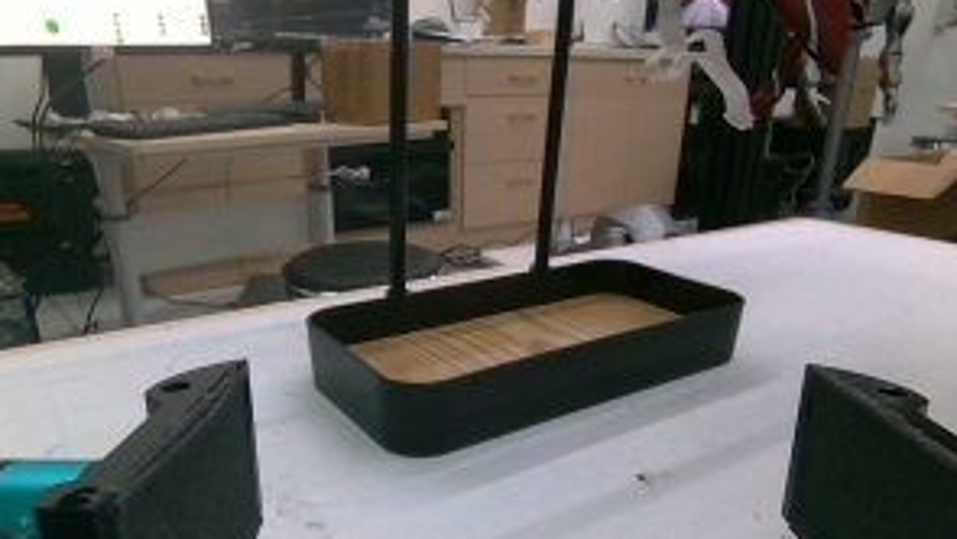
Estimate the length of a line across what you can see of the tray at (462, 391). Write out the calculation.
Physical span ~ 19.7 cm
Edge pixels: (323, 391), (738, 318)
Span in pixels = sqrt((738 - 323)**2 + (391 - 318)**2) = 421 px
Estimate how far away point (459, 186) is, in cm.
292.1
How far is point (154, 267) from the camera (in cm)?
178.3
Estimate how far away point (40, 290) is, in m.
2.372
